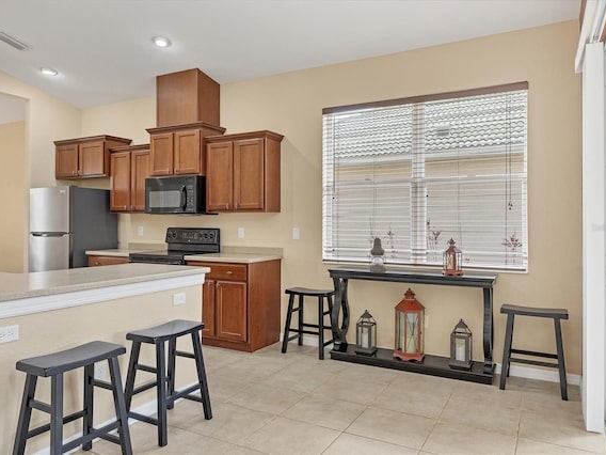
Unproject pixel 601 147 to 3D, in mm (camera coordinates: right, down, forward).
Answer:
(1744, -465, 2739)

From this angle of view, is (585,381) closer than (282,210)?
Yes

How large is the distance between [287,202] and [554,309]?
2.65m

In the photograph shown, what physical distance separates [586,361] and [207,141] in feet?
12.9

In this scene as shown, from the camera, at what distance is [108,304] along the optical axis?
104 inches

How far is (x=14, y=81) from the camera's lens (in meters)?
5.61

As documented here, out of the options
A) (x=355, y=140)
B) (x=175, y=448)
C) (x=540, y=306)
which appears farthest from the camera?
(x=355, y=140)

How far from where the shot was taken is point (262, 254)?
5023mm

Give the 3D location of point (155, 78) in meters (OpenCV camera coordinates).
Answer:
(-1.74, -1.75, 5.34)

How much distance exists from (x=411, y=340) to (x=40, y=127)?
529 centimetres

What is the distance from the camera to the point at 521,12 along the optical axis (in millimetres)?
3589

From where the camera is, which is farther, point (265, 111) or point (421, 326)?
point (265, 111)

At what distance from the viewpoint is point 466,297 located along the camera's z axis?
159 inches

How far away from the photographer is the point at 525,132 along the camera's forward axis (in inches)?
151

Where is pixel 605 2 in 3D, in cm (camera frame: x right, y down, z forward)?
(152, -113, 235)

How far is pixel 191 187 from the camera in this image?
16.4 feet

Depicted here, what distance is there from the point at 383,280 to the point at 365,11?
2226mm

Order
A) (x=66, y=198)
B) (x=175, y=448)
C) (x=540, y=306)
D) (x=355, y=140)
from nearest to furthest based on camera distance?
(x=175, y=448)
(x=540, y=306)
(x=355, y=140)
(x=66, y=198)

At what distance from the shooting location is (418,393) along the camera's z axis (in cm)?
341

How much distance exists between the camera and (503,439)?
270cm

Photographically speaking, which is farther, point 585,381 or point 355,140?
point 355,140

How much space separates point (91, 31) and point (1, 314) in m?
3.39

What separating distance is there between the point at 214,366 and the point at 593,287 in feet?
9.53
